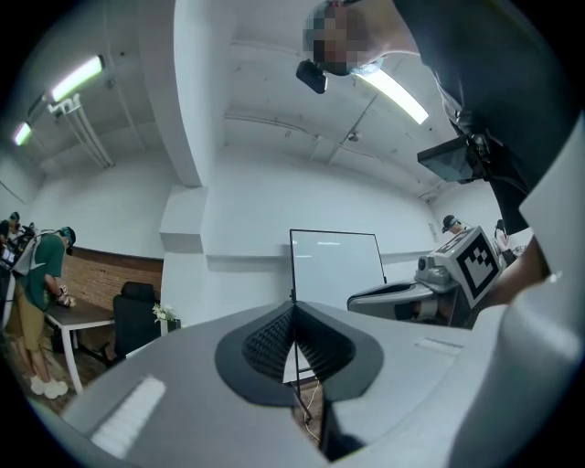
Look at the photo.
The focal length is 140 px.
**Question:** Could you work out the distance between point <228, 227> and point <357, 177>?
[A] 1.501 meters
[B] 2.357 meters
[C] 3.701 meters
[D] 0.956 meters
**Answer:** [B] 2.357 meters

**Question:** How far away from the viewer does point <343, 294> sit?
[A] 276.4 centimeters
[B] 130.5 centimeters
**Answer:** [B] 130.5 centimeters

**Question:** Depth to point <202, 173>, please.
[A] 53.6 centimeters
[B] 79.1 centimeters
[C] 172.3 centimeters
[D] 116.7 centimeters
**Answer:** [D] 116.7 centimeters

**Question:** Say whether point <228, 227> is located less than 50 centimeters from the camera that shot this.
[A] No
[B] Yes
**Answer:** [A] No

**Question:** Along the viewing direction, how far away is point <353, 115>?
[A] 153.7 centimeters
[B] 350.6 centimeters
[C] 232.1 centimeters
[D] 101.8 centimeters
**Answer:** [A] 153.7 centimeters

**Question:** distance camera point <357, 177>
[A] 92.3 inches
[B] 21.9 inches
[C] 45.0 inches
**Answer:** [A] 92.3 inches

